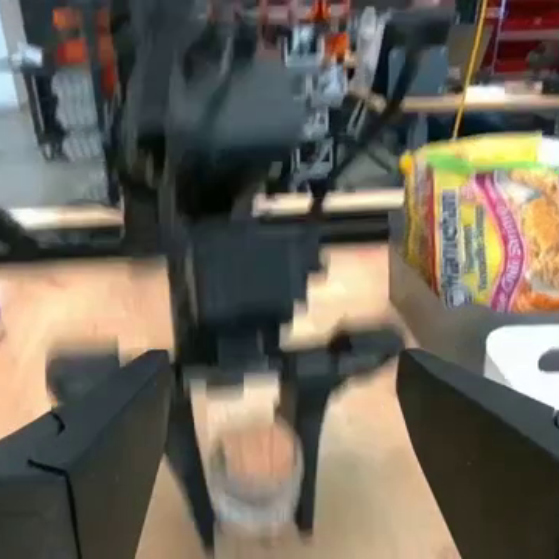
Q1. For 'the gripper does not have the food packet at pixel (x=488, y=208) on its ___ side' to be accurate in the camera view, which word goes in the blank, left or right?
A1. left

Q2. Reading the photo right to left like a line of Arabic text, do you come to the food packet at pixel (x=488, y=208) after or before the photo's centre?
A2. before

